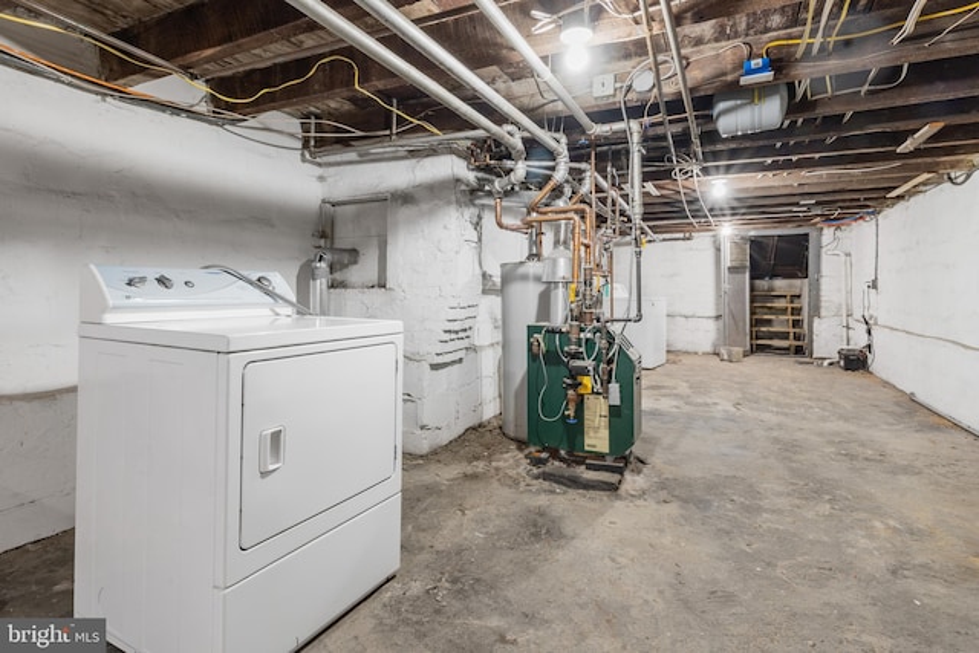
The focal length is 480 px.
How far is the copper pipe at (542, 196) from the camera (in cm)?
311.7
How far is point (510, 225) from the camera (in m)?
3.479
